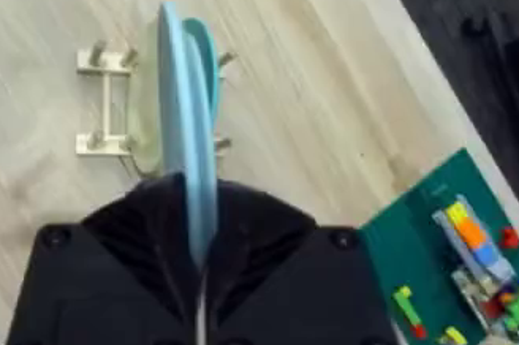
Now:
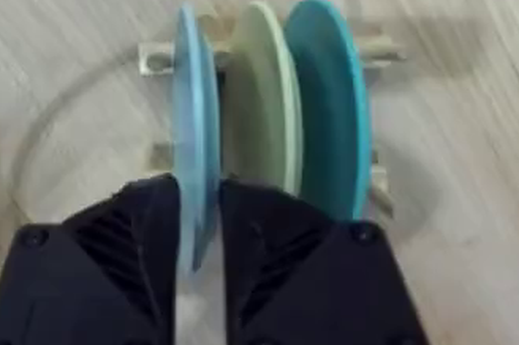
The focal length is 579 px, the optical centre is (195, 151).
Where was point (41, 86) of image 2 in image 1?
[9, 78]
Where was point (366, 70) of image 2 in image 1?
[213, 83]
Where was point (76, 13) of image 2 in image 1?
[37, 34]
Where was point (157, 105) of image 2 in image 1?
[86, 95]
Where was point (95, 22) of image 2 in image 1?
[49, 41]
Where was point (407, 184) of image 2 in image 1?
[240, 153]
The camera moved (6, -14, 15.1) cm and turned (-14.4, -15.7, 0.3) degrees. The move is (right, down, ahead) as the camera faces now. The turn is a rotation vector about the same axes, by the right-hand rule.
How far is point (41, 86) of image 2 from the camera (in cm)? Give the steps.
Match in image 1: (9, 78)
Lens distortion: small
With the camera's turn undone = (9, 78) rotated by (14.4, 15.7, -0.3) degrees = (167, -71)
Parallax in y = -71 − 86 = -157 px
Pixels from centre = -71 − 151 = -222 px
Depth = (focal length × move down − pixels from centre × move ahead) / parallax = (579 × (-14) − (-222) × 15.1) / (-157) = (-8106 − (-3352.2)) / (-157) = -4753.8 / (-157) = 30.3 cm
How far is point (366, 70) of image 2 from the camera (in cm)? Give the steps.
Match in image 1: (213, 83)
Lens distortion: small
With the camera's turn undone = (213, 83) rotated by (14.4, 15.7, -0.3) degrees = (384, -81)
Parallax in y = -81 − 70 = -151 px
Pixels from centre = -81 − 151 = -232 px
Depth = (focal length × move down − pixels from centre × move ahead) / parallax = (579 × (-14) − (-232) × 15.1) / (-151) = (-8106 − (-3503.2)) / (-151) = -4602.8 / (-151) = 30.5 cm
